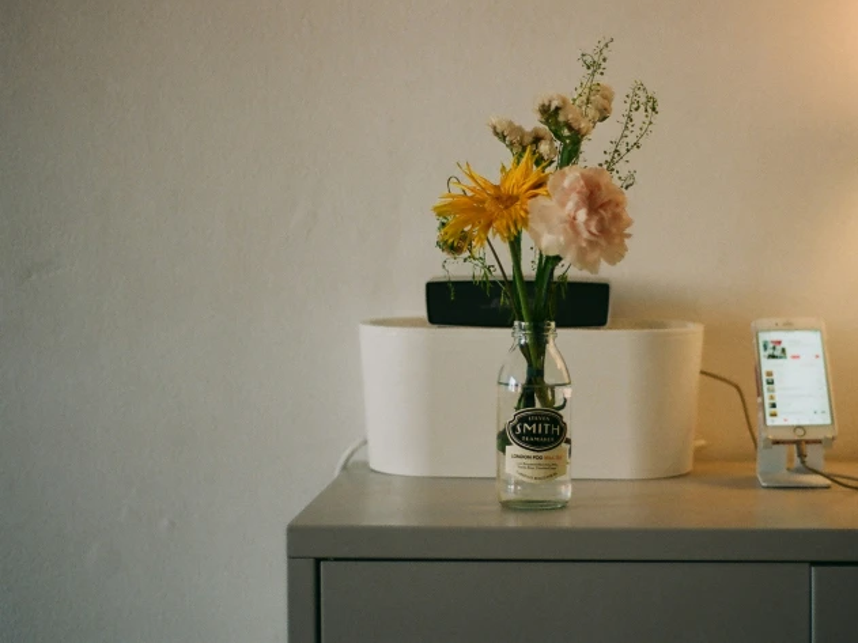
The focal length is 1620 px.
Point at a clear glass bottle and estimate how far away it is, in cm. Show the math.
Location: (533, 422)
Edge pixels: (533, 324), (533, 509)
Span in the image = 509 − 324 = 185 px
Physical span ≈ 16.5 cm
Distance = focal length × physical span / span in the image = 1620 × 16.5 / 185 = 144.5 cm
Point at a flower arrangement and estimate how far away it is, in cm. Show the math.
Location: (548, 193)
Edge pixels: (488, 286), (635, 82)
Span in the image = √((635 − 488)² + (286 − 82)²) = 251 px
Physical span ≈ 22.0 cm
Distance = focal length × physical span / span in the image = 1620 × 22.0 / 251 = 142.0 cm
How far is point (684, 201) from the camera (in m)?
1.70
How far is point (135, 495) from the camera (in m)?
1.72
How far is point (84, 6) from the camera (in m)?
1.71
